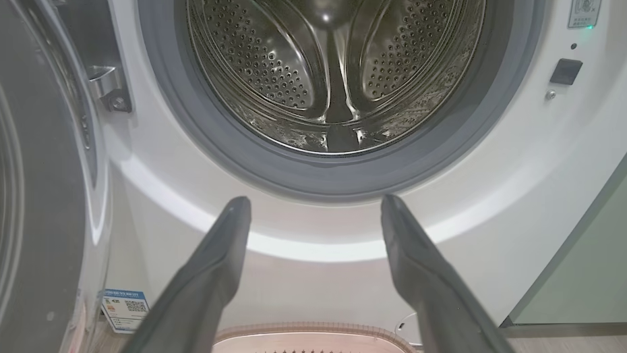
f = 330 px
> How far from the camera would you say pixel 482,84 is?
approximately 12.1 in
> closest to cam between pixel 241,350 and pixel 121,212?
pixel 121,212
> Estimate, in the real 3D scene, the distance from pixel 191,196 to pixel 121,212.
approximately 3.1 in
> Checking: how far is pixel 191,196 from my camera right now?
approximately 14.8 in
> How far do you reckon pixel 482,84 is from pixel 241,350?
approximately 16.7 in
